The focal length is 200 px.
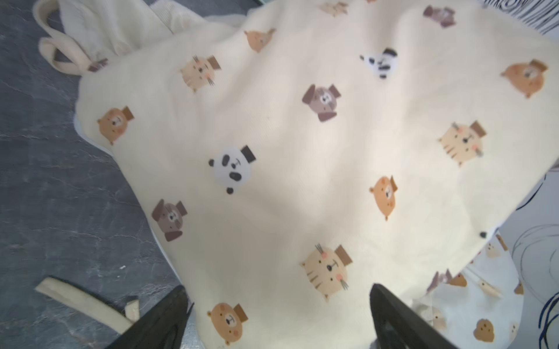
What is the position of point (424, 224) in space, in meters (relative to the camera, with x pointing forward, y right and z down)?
(0.146, 0.110, 0.034)

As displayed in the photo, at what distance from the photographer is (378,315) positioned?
0.083 meters

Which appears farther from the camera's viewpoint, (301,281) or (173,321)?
(301,281)

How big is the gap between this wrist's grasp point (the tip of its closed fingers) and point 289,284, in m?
0.052

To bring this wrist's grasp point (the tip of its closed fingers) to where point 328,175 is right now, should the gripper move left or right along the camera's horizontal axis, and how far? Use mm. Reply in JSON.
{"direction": "right", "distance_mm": 38}

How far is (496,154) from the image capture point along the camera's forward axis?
0.143 metres

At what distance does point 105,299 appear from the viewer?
176 millimetres

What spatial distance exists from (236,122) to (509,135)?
204 millimetres

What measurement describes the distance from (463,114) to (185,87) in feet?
0.724

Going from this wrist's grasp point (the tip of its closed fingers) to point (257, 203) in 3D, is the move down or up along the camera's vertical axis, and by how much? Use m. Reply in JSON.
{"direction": "up", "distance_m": 0.032}

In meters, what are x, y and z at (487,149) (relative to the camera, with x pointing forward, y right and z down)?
(0.144, 0.155, -0.019)

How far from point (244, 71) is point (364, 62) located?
0.098 meters

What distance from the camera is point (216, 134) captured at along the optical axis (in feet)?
0.511

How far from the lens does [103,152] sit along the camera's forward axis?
199 mm

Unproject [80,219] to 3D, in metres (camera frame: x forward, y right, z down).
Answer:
(0.181, -0.184, 0.037)

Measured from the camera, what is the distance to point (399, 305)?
7.4 centimetres

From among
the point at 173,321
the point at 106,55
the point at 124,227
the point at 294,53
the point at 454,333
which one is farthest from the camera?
the point at 454,333

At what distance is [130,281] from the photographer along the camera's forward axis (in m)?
0.188

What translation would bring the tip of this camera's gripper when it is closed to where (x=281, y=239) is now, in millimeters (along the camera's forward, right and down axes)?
(48, 3, -7)

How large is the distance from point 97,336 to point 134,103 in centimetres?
19.3

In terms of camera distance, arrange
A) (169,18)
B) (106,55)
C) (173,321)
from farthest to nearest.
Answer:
(169,18) → (106,55) → (173,321)

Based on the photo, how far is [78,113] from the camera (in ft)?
0.550

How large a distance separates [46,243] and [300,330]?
8.77 inches

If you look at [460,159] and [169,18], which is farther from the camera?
[169,18]

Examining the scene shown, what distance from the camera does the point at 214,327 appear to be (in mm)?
145

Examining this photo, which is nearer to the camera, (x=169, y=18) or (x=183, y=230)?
(x=183, y=230)

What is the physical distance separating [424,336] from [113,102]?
239mm
